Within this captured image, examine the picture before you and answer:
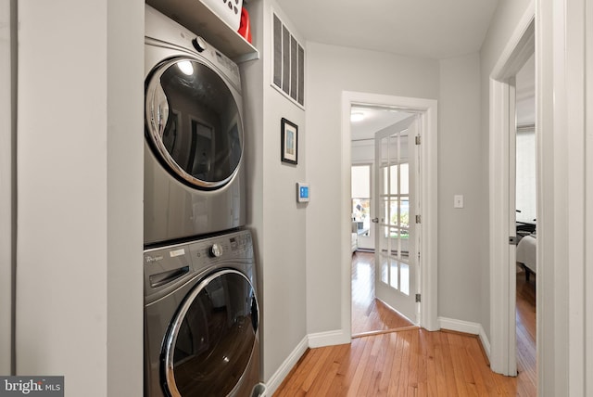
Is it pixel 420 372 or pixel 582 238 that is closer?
pixel 582 238

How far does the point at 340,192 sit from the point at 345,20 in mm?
1267

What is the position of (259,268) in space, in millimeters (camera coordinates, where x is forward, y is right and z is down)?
(1610, -204, 389)

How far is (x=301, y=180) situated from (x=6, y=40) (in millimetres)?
1684

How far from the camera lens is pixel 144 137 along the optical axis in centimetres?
84

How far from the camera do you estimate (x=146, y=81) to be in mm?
911

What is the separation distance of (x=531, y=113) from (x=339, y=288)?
183 inches

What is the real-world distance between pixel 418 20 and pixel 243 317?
2245 millimetres

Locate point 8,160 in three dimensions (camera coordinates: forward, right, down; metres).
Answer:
(0.81, -0.80, -0.11)

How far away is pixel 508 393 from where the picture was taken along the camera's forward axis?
1749 millimetres

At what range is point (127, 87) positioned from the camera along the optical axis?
0.76 metres

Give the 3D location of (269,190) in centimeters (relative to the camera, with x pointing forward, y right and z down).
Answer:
(169, -16, -5)

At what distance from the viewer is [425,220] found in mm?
2592

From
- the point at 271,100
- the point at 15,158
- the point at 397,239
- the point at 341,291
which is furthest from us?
the point at 397,239

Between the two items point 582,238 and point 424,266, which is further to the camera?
point 424,266

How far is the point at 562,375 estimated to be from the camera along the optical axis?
3.29 feet

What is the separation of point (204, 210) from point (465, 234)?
232cm

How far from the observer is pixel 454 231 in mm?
2570

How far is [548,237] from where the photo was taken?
1.13 metres

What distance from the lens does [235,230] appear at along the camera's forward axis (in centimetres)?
153

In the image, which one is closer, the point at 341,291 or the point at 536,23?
the point at 536,23

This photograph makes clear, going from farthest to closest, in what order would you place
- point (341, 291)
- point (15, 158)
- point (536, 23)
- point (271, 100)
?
point (341, 291)
point (271, 100)
point (536, 23)
point (15, 158)

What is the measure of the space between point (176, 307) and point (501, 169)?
82.7 inches
